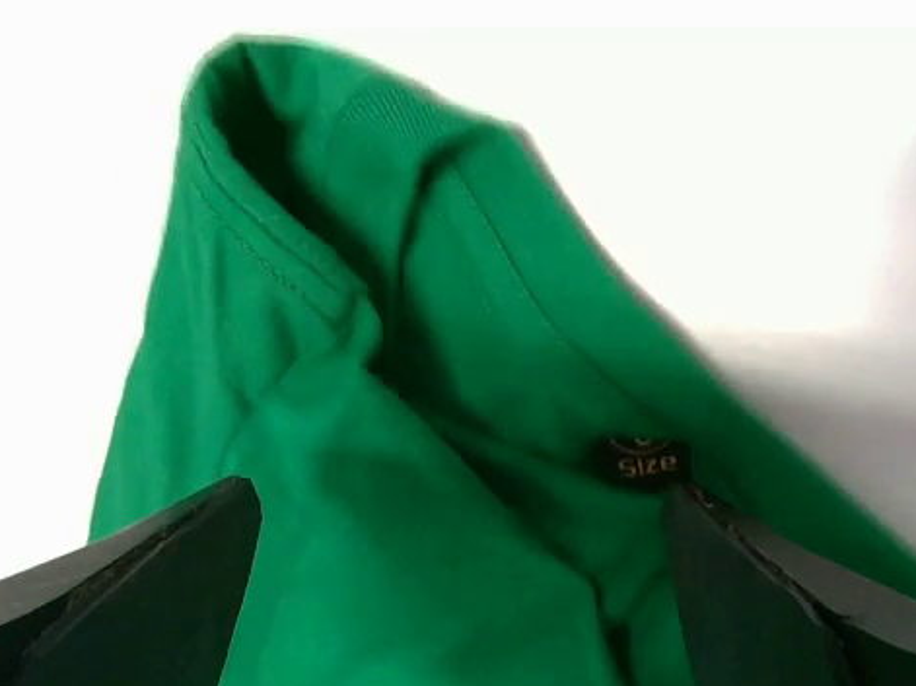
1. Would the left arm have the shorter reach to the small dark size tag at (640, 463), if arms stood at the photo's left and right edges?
no
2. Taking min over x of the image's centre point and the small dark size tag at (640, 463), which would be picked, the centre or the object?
the centre
